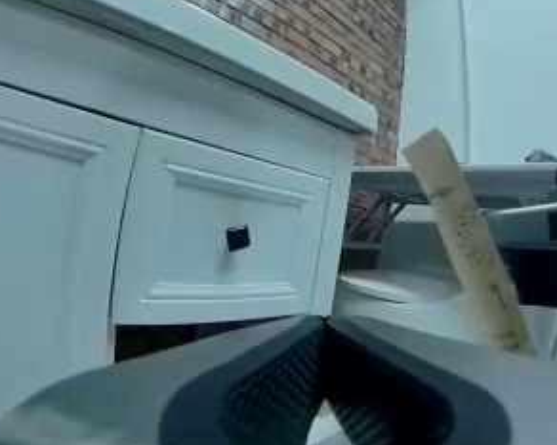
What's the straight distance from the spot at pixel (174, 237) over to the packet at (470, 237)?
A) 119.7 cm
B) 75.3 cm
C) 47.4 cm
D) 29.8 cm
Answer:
D) 29.8 cm
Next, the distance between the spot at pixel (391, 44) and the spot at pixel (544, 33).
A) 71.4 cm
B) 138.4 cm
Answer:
A) 71.4 cm
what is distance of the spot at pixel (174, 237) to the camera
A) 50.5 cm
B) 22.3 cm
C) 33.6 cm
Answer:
C) 33.6 cm
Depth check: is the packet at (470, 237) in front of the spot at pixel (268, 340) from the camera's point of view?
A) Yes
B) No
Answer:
B) No
